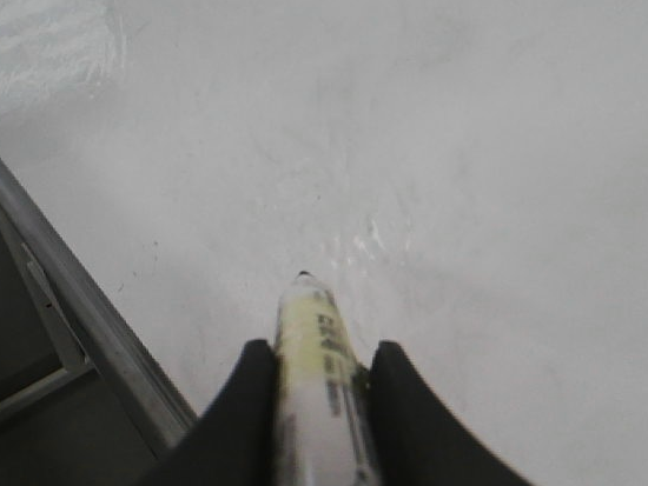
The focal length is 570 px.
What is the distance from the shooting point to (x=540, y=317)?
0.642 ft

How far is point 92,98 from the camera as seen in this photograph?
0.364 meters

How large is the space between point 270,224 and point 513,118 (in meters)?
0.115

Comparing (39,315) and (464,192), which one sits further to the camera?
(39,315)

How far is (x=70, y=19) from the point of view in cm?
39.3

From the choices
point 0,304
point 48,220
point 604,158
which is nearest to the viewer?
point 604,158

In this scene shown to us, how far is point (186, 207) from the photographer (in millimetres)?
299

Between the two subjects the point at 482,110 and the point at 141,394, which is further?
the point at 141,394

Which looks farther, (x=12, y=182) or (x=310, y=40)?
(x=12, y=182)

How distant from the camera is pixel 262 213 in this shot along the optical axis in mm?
271

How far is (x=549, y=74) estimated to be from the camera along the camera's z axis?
209mm

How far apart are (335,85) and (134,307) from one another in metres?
0.155

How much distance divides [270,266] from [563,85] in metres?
0.140

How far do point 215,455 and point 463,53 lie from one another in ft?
0.647

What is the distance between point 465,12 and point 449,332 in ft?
0.419

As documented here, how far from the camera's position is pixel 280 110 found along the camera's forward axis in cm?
27.6

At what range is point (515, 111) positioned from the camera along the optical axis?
0.213 metres

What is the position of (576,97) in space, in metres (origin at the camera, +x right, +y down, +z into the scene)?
(0.089, -0.051, 0.202)

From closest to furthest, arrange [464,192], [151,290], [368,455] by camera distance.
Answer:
[368,455] < [464,192] < [151,290]

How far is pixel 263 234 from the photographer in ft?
0.878

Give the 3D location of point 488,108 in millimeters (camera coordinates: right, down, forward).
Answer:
(63, -51, 219)

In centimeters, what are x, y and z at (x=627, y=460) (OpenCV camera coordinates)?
(9.1, 6.5, 17.6)

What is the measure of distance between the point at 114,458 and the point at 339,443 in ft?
3.814
